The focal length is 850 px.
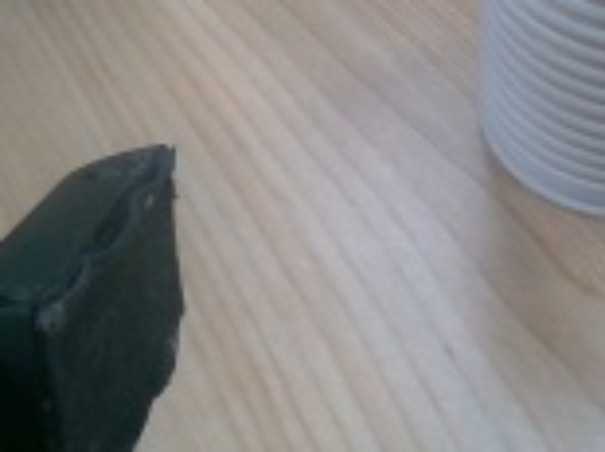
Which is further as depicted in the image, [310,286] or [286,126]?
[286,126]

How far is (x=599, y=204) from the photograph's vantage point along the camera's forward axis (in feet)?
0.622

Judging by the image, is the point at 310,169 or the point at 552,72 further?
the point at 310,169

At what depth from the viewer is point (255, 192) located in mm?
216

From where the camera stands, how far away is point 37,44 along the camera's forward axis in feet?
0.838

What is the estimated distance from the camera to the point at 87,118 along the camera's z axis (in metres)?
0.238

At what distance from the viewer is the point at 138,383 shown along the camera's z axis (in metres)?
0.090

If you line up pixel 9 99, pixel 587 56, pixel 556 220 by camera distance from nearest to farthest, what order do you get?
pixel 587 56 → pixel 556 220 → pixel 9 99

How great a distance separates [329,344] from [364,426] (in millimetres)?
20

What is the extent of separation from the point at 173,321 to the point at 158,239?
0.038 ft

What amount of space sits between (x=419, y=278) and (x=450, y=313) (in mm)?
11

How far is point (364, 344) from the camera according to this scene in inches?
7.51

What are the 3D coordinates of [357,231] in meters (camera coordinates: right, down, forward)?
(0.014, 0.001, 0.205)

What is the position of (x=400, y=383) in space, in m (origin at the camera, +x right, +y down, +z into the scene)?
(0.021, 0.034, 0.184)

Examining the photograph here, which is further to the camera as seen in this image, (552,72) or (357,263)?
(357,263)

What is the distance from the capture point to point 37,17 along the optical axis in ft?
0.860

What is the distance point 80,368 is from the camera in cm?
7.6

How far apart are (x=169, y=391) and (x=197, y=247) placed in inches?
1.41

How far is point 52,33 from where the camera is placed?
25.7 centimetres

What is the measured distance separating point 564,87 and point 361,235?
63mm

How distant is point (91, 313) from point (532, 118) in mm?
127

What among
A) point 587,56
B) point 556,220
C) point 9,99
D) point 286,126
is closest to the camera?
point 587,56

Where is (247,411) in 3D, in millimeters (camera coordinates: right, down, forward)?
(-11, 40, 188)
